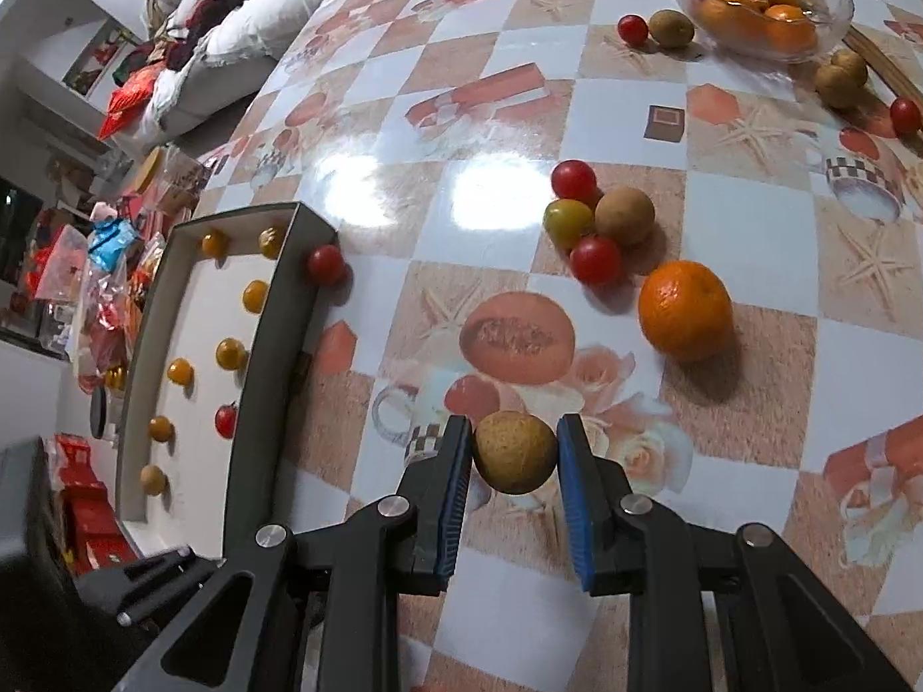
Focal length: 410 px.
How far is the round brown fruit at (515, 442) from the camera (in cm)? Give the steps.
True span ≈ 2.4 cm
Edge pixels: (515, 410), (515, 495)
Apparent span = 495 − 410 = 85 px
Distance from the camera = focal length × true span ÷ apparent span = 410 × 2.4 ÷ 85 = 11.6 cm
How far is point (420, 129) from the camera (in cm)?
24.0
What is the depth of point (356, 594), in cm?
5.1
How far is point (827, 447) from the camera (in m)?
0.125
